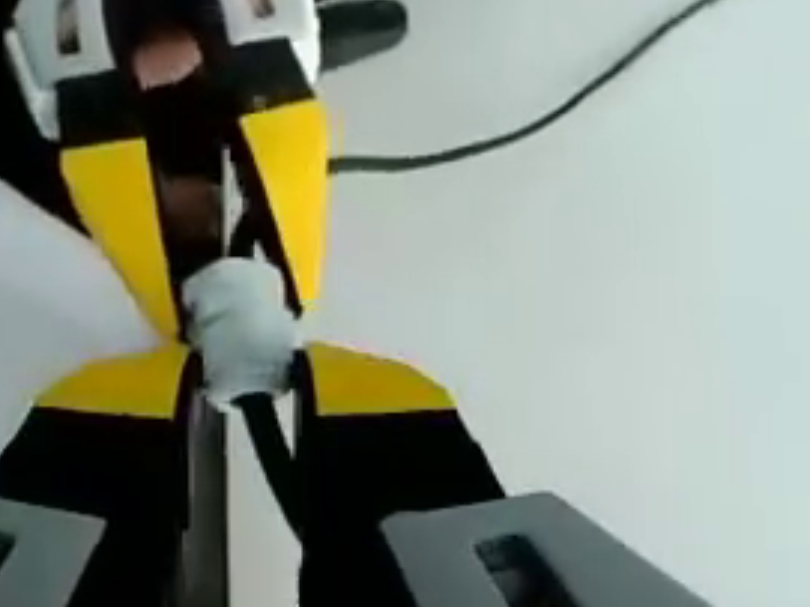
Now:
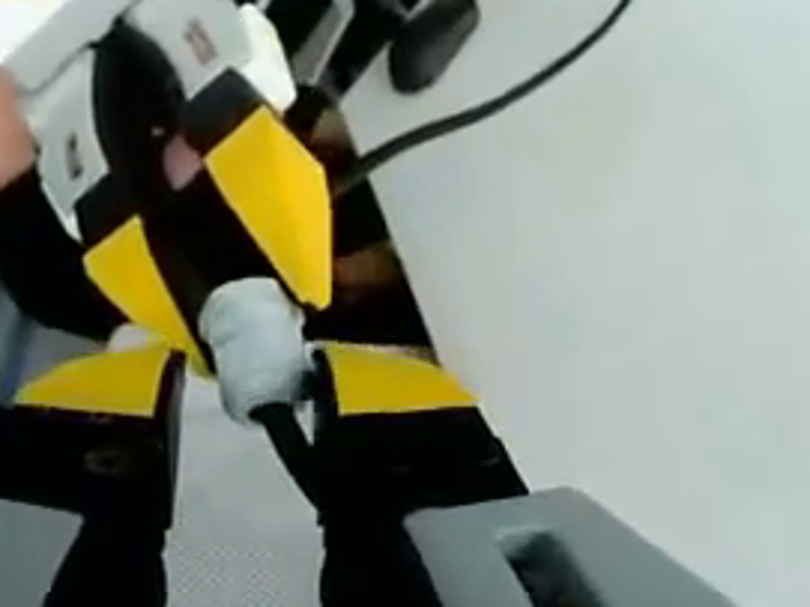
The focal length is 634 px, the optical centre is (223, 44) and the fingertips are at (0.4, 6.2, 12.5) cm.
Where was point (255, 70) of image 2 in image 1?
[304, 50]
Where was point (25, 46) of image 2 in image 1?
out of view
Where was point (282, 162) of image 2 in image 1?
[313, 161]
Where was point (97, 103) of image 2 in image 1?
out of view
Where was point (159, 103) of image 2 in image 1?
[189, 25]
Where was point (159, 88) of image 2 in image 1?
[194, 9]
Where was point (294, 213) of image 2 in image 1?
[309, 213]
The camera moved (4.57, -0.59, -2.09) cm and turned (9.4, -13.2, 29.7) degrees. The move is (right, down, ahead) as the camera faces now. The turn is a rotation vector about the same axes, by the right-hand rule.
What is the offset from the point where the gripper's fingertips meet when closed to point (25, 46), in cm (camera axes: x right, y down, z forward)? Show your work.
Same point in image 1: out of view, so can't triangulate
Depth by eye ≈ 20.5 cm
Right of the camera ≈ -6.6 cm
Down from the camera ≈ 0.1 cm
From the fingertips = (right, down, depth) - fingertips = (-6.6, 0.1, 20.5) - (0.4, 6.2, 12.5) = (-7.0, -6.1, 8.0) cm
Would the fingertips close on that exact spot? no
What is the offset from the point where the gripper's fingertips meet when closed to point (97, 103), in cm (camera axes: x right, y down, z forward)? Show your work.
Same point in image 1: out of view, so can't triangulate
Depth by eye ≈ 19.7 cm
Right of the camera = (x - centre x) · depth / focal length = (97 - 223) · 19.7 / 634 = -3.9 cm
Down from the camera = (y - centre y) · depth / focal length = (103 - 44) · 19.7 / 634 = 1.8 cm
From the fingertips = (right, down, depth) - fingertips = (-3.9, 1.8, 19.7) - (0.4, 6.2, 12.5) = (-4.3, -4.4, 7.2) cm
Would the fingertips close on that exact spot? no
